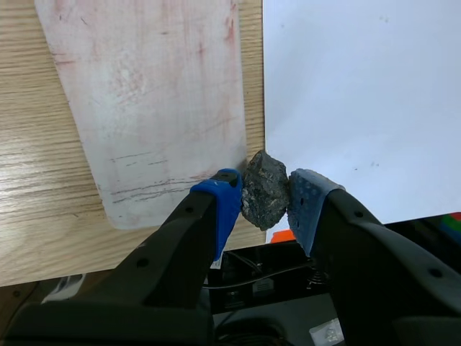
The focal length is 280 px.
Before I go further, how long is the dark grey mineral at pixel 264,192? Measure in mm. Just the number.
37
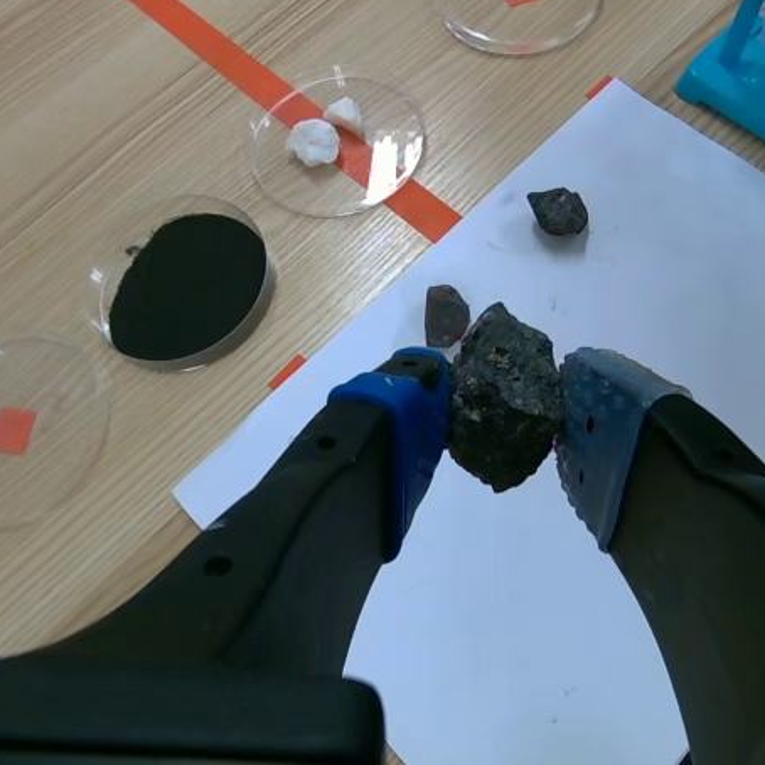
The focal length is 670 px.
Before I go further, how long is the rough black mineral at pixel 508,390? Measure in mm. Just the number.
38
